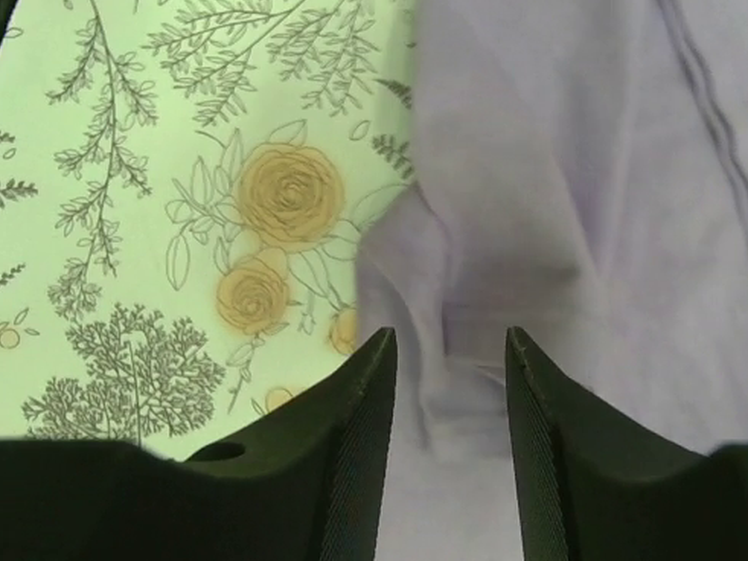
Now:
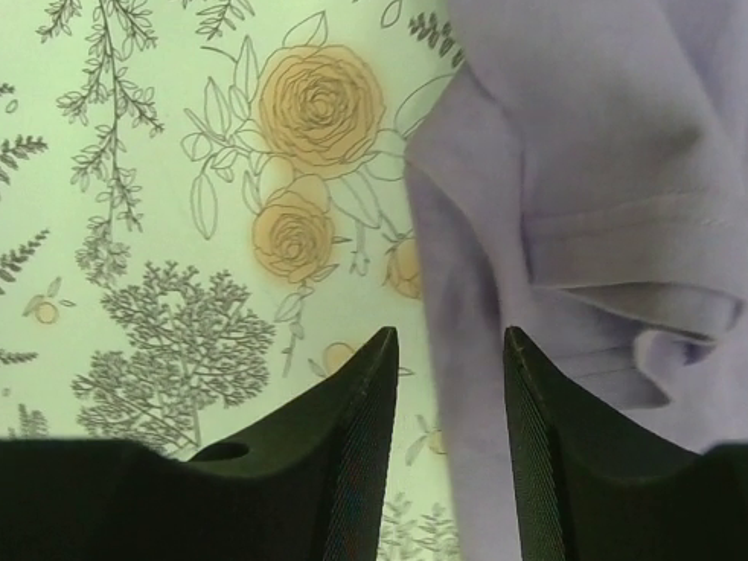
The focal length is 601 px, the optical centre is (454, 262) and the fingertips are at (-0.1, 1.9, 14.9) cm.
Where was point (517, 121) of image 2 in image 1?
[448, 229]
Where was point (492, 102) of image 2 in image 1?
[431, 211]
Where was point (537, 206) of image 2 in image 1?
[456, 298]
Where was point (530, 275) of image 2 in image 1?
[446, 350]
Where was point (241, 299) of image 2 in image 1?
[199, 343]
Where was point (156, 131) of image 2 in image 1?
[143, 194]
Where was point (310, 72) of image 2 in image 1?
[286, 165]
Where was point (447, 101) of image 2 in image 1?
[397, 205]
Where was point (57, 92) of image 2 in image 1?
[56, 147]
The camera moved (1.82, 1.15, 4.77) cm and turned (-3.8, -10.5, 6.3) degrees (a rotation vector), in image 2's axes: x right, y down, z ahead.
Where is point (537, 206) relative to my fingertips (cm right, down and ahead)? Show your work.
Same point in image 1: (456, 298)
Lens distortion: small
Corrected for the turn = (456, 298) rotated by (3.8, 10.5, -6.3) degrees = (569, 252)
Shift in y = 252 - 206 = 46 px
Pixels from centre = 252 - 262 = -10 px
Depth = (focal length * move down - pixels from centre * move ahead) / shift = (601 * 1.15 - (-10) * 4.77) / 46 = (691.15 - (-47.7)) / 46 = 738.85 / 46 = 16.1 cm
Right of the camera = (x - centre x) * depth / focal length = (537 - 454) * 16.1 / 601 = 2.2 cm
Down from the camera = (y - centre y) * depth / focal length = (206 - 262) * 16.1 / 601 = -1.5 cm
Offset = (right, down, depth) - fingertips = (2.2, -1.5, 16.1) - (-0.1, 1.9, 14.9) = (2.3, -3.4, 1.2) cm
Between the fingers? no
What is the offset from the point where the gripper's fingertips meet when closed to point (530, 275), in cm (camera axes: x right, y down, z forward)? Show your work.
Same point in image 1: (446, 350)
Lens distortion: small
Corrected for the turn = (446, 350) rotated by (3.8, 10.5, -6.3) degrees = (564, 305)
Shift in x = 564 - 530 = 34 px
Pixels from centre = 564 - 454 = 110 px
Depth = (focal length * move right - pixels from centre * move ahead) / shift = (601 * 1.82 - 110 * 4.77) / 34 = (1093.82 - 524.7) / 34 = 569.12 / 34 = 16.7 cm
Right of the camera = (x - centre x) * depth / focal length = (530 - 454) * 16.7 / 601 = 2.1 cm
Down from the camera = (y - centre y) * depth / focal length = (275 - 262) * 16.7 / 601 = 0.4 cm
Offset = (right, down, depth) - fingertips = (2.1, 0.4, 16.7) - (-0.1, 1.9, 14.9) = (2.2, -1.5, 1.8) cm
Between the fingers? no
